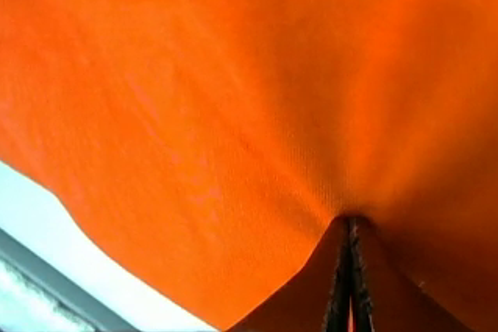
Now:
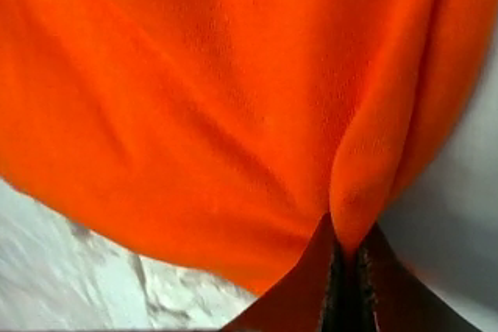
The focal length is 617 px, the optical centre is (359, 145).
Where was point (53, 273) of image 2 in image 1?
out of view
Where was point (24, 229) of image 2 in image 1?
out of view
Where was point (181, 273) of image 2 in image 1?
out of view
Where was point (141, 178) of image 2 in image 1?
out of view
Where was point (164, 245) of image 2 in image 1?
out of view
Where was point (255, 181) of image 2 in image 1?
out of view
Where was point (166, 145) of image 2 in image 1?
out of view
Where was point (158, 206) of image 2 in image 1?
out of view
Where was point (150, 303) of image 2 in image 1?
out of view
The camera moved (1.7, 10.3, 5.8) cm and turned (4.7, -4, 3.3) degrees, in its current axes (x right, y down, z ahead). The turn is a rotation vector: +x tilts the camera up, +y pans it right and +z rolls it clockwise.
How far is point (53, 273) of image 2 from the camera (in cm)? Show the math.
In image 1: out of view, so can't triangulate
Estimated depth: about 27.4 cm
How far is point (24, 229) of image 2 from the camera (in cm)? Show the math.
In image 1: out of view, so can't triangulate
Estimated depth: about 26.7 cm
